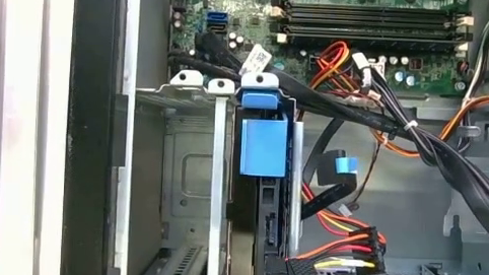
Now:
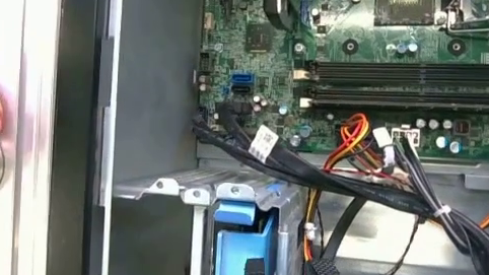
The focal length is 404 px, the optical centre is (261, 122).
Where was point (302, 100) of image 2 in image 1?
[279, 36]
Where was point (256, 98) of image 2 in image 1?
[232, 35]
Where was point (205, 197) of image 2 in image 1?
[230, 86]
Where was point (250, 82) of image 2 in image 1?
[224, 20]
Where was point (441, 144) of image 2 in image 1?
[399, 78]
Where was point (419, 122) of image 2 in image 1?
[381, 58]
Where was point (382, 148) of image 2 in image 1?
[362, 70]
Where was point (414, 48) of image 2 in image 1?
out of view
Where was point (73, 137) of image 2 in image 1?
[96, 22]
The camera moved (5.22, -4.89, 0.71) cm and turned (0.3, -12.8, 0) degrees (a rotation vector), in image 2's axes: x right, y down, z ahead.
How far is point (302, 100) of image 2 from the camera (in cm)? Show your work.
Same point in image 1: (279, 36)
Lens distortion: small
With the camera's turn undone = (279, 36) rotated by (-0.3, 12.8, 0) degrees = (372, 35)
Shift in x = 372 − 302 = 70 px
Pixels from centre = 372 − 261 = 111 px
Depth = (focal length × move right − pixels from centre × move ahead) ÷ shift = (404 × 5.22 − 111 × 0.71) ÷ 70 = (2108.88 − 78.81) ÷ 70 = 2030.07 ÷ 70 = 29.0 cm
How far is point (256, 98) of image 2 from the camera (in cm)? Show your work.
Same point in image 1: (232, 35)
Lens distortion: small
With the camera's turn undone = (232, 35) rotated by (-0.3, 12.8, 0) degrees = (323, 36)
Shift in x = 323 − 256 = 67 px
Pixels from centre = 323 − 261 = 62 px
Depth = (focal length × move right − pixels from centre × move ahead) ÷ shift = (404 × 5.22 − 62 × 0.71) ÷ 67 = (2108.88 − 44.02) ÷ 67 = 2064.86 ÷ 67 = 30.8 cm
